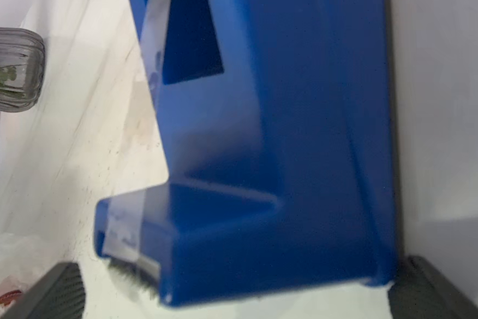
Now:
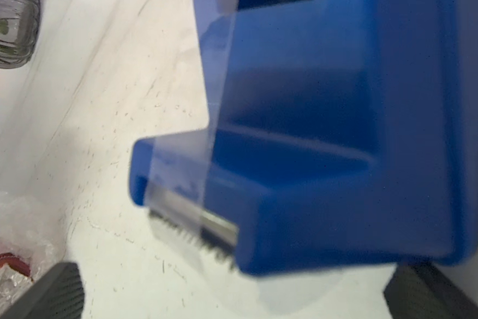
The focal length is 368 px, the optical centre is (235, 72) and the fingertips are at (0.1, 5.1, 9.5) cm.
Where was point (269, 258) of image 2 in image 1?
[182, 292]
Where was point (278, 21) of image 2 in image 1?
[201, 91]
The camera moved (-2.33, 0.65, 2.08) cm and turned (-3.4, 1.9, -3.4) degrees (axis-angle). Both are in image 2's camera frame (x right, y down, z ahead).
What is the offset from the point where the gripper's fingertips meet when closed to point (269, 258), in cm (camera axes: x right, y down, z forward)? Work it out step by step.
In image 1: (182, 292)
Lens distortion: small
With the camera's turn undone = (182, 292) rotated by (3.4, -1.9, 3.4) degrees = (159, 261)
Disparity in x = 159 - 269 = -110 px
Pixels from centre = 159 - 235 = -76 px
Depth = (focal length × move right - pixels from centre × move ahead) / disparity = (368 × (-2.33) - (-76) × 2.08) / (-110) = (-857.44 - (-158.08)) / (-110) = -699.36 / (-110) = 6.4 cm
Right of the camera ≈ 0.6 cm
Down from the camera ≈ 3.0 cm
From the fingertips = (right, down, depth) - fingertips = (0.6, 3.0, 6.4) - (0.1, 5.1, 9.5) = (0.5, -2.1, -3.1) cm
Between the fingers? no
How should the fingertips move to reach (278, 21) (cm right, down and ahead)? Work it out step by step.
In image 1: (201, 91)
Lens distortion: small
With the camera's turn undone = (201, 91) rotated by (3.4, -1.9, 3.4) degrees = (188, 67)
Disparity in x = 188 - 278 = -90 px
Pixels from centre = 188 - 235 = -47 px
Depth = (focal length × move right - pixels from centre × move ahead) / disparity = (368 × (-2.33) - (-47) × 2.08) / (-90) = (-857.44 - (-97.76)) / (-90) = -759.68 / (-90) = 8.4 cm
Right of the camera = (x - centre x) × depth / focal length = (278 - 235) × 8.4 / 368 = 1.0 cm
Down from the camera = (y - centre y) × depth / focal length = (21 - 72) × 8.4 / 368 = -1.2 cm
From the fingertips = (right, down, depth) - fingertips = (1.0, -1.2, 8.4) - (0.1, 5.1, 9.5) = (0.9, -6.3, -1.1) cm
Between the fingers? no
